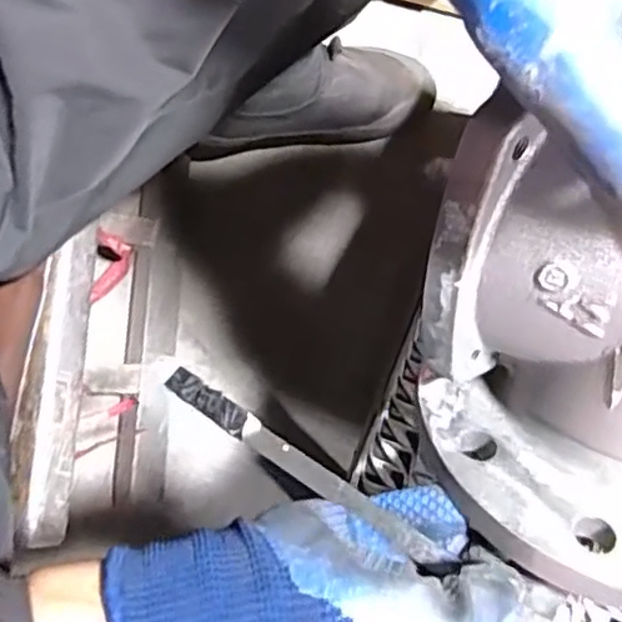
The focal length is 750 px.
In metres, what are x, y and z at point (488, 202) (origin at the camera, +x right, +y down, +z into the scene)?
(0.068, -0.042, 0.279)

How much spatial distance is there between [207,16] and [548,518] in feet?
0.870

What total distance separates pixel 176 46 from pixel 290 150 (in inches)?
14.17

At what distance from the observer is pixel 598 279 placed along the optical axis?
0.278 metres

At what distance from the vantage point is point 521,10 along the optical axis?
18.7 centimetres

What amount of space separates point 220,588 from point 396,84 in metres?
0.488

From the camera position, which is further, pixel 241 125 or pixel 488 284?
pixel 241 125

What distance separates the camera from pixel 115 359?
0.644m

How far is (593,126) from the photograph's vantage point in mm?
190

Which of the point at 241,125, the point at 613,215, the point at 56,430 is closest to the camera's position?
the point at 613,215

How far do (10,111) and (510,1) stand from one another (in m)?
0.248

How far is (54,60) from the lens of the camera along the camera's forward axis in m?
0.322

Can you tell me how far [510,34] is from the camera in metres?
0.192

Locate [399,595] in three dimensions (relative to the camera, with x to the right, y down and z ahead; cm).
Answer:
(3.3, 9.9, 28.7)

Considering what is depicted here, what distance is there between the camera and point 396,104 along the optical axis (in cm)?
65.4

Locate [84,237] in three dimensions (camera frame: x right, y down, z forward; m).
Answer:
(-0.137, -0.048, 0.470)

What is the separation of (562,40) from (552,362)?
0.564 feet

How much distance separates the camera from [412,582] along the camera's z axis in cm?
29.1

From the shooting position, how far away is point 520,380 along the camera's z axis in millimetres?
354

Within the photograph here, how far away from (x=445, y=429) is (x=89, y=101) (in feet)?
0.745

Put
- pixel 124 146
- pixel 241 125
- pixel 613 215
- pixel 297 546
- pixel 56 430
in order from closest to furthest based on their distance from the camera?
pixel 613 215 → pixel 297 546 → pixel 124 146 → pixel 56 430 → pixel 241 125

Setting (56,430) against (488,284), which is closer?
(488,284)
